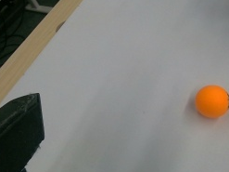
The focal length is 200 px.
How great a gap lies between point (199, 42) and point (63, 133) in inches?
10.18

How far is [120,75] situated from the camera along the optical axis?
0.33 metres

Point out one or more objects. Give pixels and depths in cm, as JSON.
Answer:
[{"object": "ball", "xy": [213, 101], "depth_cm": 23.0}]

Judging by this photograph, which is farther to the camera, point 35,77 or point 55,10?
point 55,10

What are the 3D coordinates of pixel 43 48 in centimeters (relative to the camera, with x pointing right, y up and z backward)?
(-15.3, 8.0, -44.1)

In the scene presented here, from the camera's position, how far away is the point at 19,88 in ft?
1.22

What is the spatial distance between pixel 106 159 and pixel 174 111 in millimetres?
112

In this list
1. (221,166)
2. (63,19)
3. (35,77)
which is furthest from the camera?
(63,19)

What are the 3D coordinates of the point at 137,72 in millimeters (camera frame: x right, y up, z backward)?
(38, 22, -324)

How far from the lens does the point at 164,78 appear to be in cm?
30.5

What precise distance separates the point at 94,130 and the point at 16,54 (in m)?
0.29

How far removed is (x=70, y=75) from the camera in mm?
356

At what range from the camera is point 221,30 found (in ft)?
1.07

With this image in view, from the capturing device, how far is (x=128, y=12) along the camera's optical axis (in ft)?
1.34

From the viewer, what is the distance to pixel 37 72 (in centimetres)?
38.0

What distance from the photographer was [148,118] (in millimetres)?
277

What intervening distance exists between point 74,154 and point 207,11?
0.33m

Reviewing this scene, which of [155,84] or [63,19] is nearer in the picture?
[155,84]
